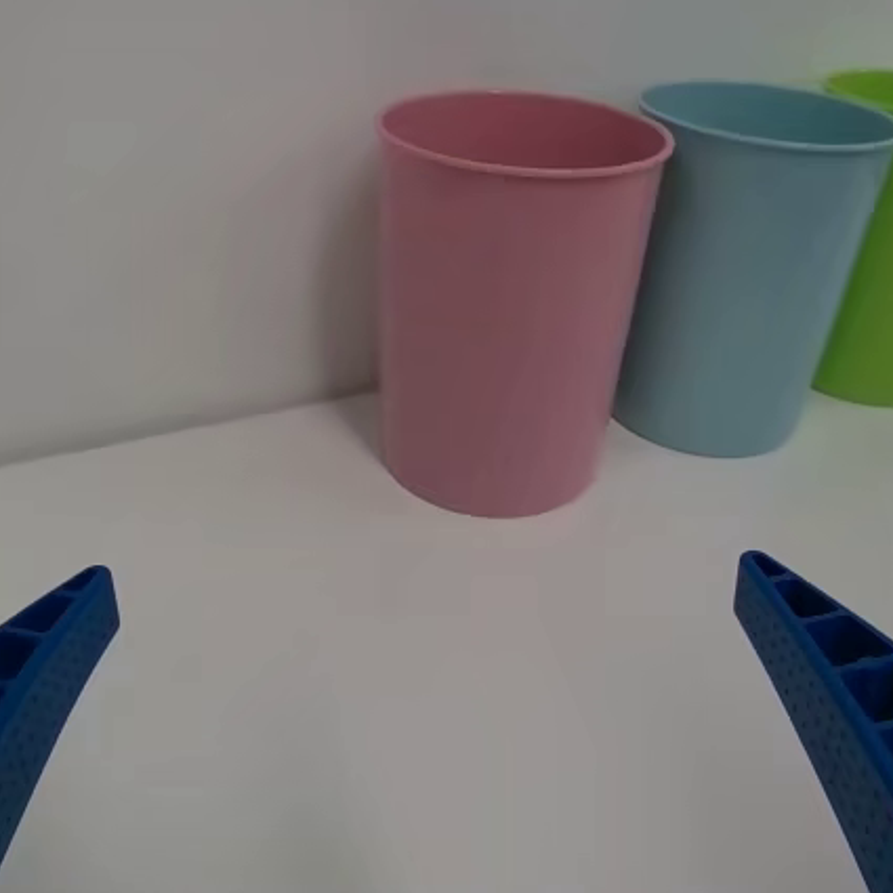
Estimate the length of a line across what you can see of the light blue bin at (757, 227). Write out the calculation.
True span ≈ 26.0 cm
Opposite edges: (743, 453), (775, 87)
Apparent span = √((775 - 743)² + (453 - 87)²) = 367 px
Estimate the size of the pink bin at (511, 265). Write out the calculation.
True span ≈ 26.3 cm
Opposite edges: (526, 95), (526, 513)
Apparent span = 513 - 95 = 418 px
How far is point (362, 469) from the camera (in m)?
0.543
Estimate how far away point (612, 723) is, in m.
0.383
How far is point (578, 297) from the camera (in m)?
0.438
